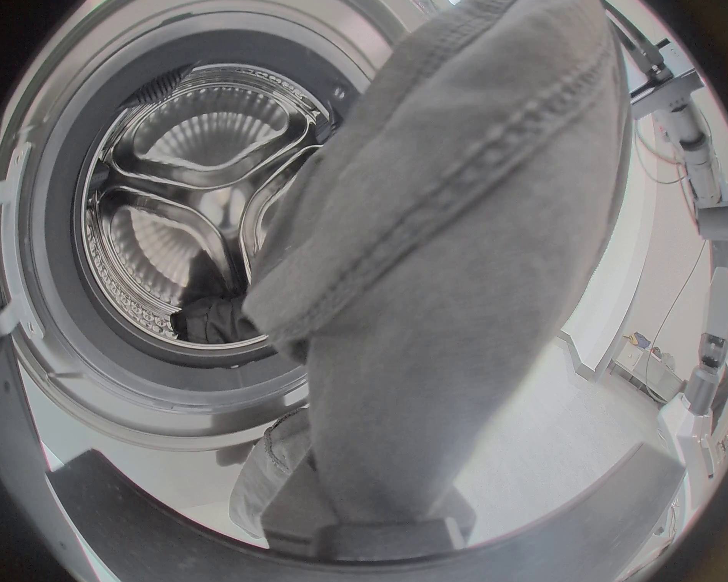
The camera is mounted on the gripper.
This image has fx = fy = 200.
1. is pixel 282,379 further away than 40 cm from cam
nope
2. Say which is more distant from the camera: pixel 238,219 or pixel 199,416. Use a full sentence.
Comparing how far pixel 238,219 and pixel 199,416 are from the camera, the farther is pixel 238,219.
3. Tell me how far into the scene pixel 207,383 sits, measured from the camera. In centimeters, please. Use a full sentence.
From the viewpoint of this photo, pixel 207,383 is 15.0 cm away.
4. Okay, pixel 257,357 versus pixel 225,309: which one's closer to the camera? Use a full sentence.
Of pixel 225,309 and pixel 257,357, the one nearer the lens is pixel 257,357.
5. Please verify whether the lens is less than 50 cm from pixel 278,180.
yep
